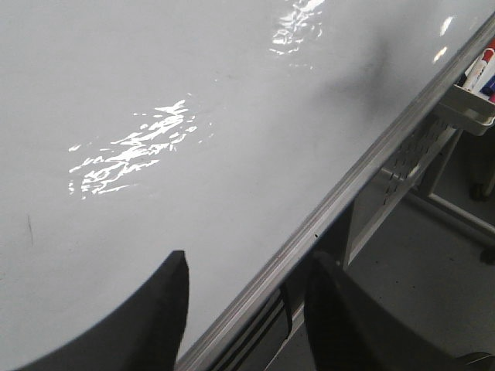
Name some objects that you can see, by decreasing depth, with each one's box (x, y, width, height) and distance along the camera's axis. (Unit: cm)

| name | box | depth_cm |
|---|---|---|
| gray metal tray | [433, 85, 62, 51] | 56.0 |
| red and white marker | [463, 39, 32, 52] | 55.5 |

